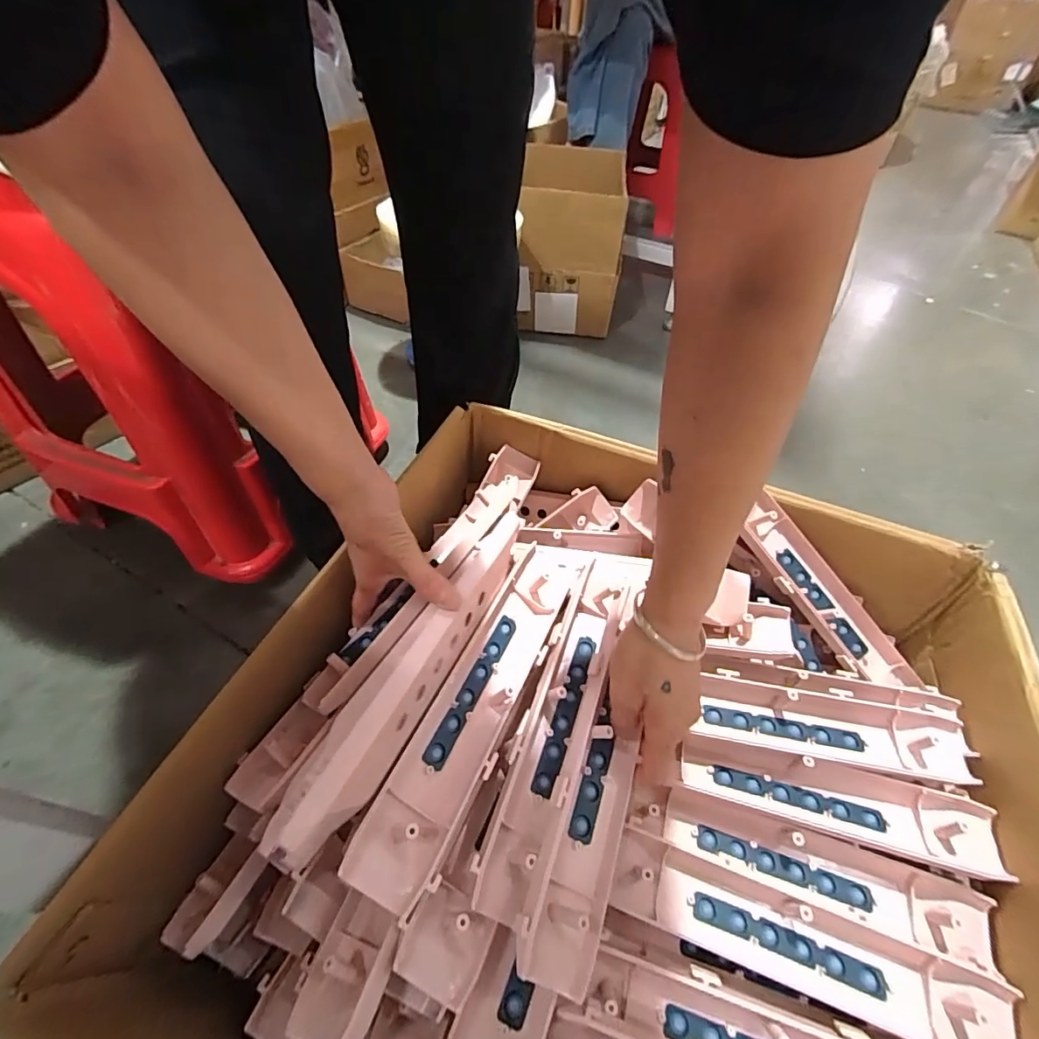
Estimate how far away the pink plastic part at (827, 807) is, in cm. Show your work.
Opposite edges: (682, 755), (999, 851)
Actual span ≈ 26.5 cm
Span in the image = √((999 − 682)² + (851 − 755)²) = 331 px
Focal length ≈ 490 px
Distance = focal length × actual span ÷ span in the image = 490 × 26.5 ÷ 331 = 39.2 cm
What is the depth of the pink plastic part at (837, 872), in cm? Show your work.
Opposite edges: (635, 794), (990, 936)
Actual span ≈ 29.7 cm
Span in the image = √((990 − 635)² + (936 − 794)²) = 382 px
Distance = focal length × actual span ÷ span in the image = 490 × 29.7 ÷ 382 = 38.1 cm
